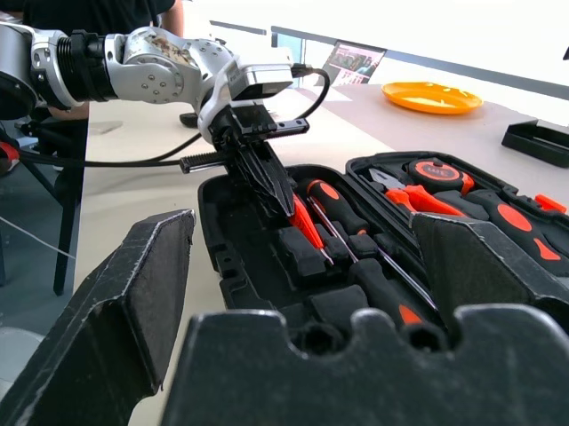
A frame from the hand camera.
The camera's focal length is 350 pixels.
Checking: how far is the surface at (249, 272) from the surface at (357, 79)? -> Roughly 36.5 in
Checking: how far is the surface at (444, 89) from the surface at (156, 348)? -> Roughly 31.9 in
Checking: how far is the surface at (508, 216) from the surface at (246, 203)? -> Roughly 8.8 in
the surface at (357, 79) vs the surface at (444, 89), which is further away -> The surface at (357, 79)
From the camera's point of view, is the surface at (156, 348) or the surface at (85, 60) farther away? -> The surface at (85, 60)
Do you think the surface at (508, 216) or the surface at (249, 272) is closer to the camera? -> The surface at (249, 272)
